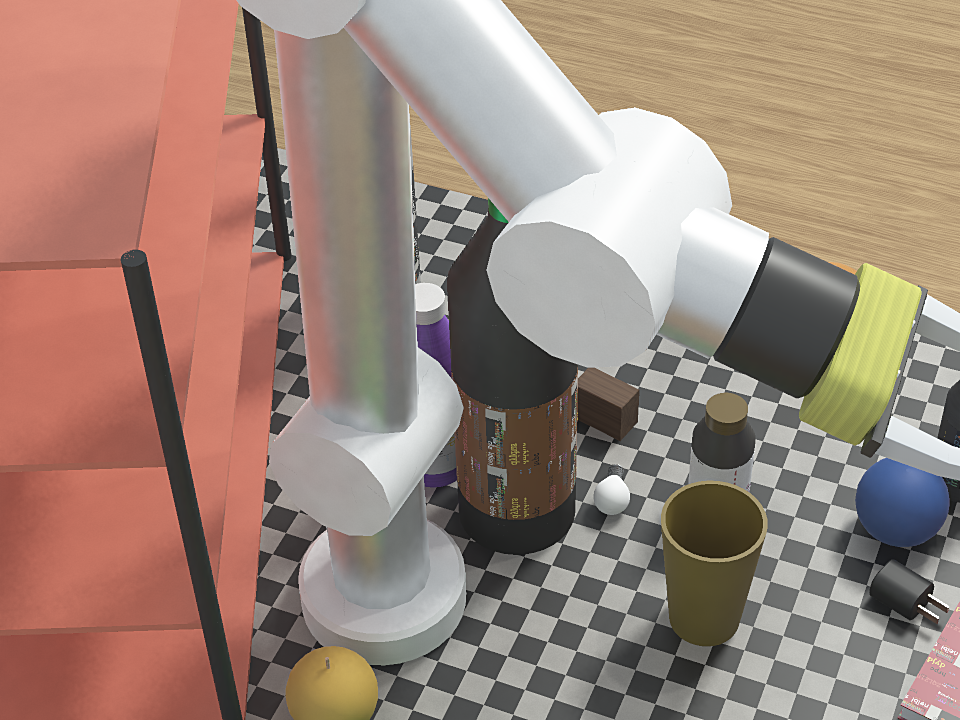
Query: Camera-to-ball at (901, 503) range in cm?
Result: 128
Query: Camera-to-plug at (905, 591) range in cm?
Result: 127
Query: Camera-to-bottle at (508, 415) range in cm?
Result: 123
